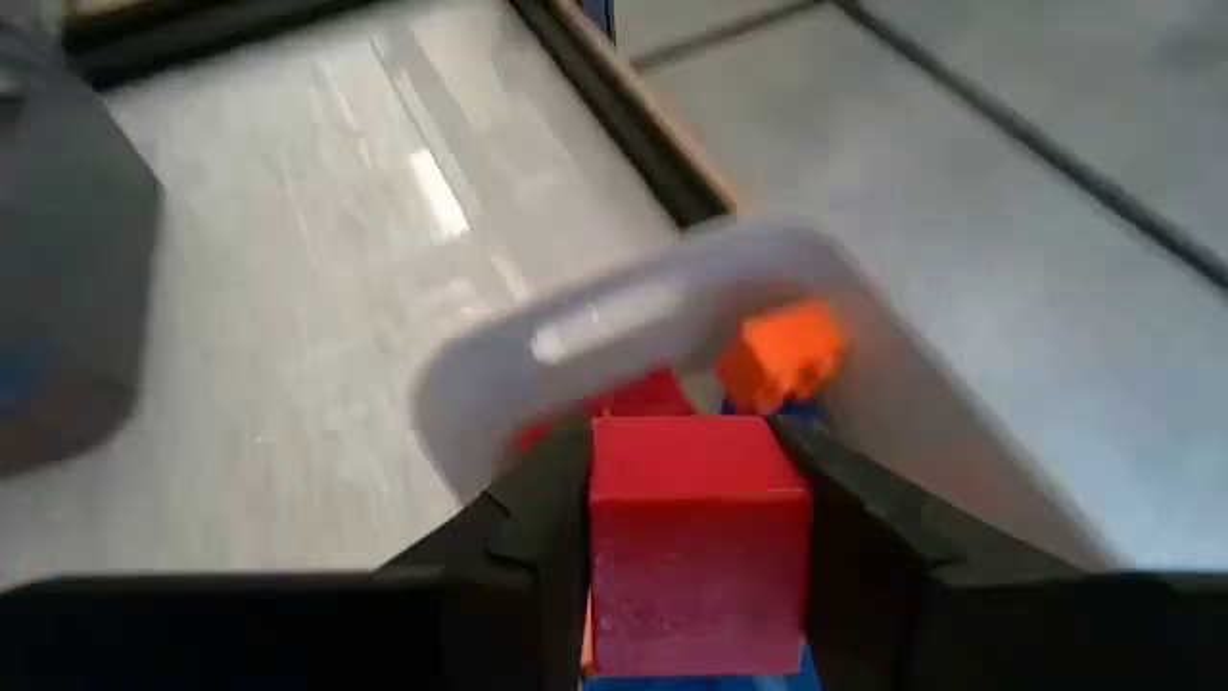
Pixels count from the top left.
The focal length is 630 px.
Prompt: Is the measured width of the orange block near column 785, row 356 above 7 cm? Reply YES or NO.
Response: NO

Prompt: What 3D move in camera directions (left/right, up/down, forward/back) takes the orange block near column 785, row 356 to the position of the red block near column 695, row 538? Measure in centimetres.
Response: left 4.4 cm; down 2.1 cm; back 12.0 cm

